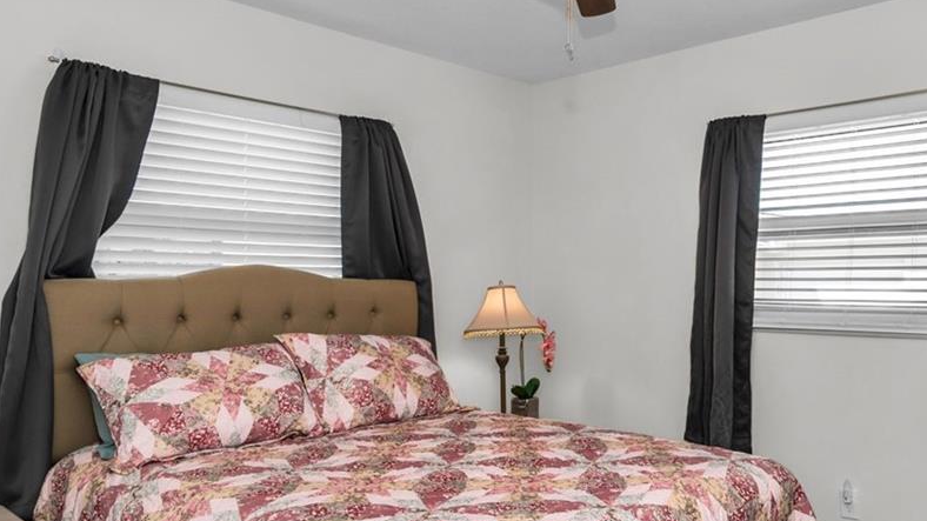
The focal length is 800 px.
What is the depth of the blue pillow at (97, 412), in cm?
275.0
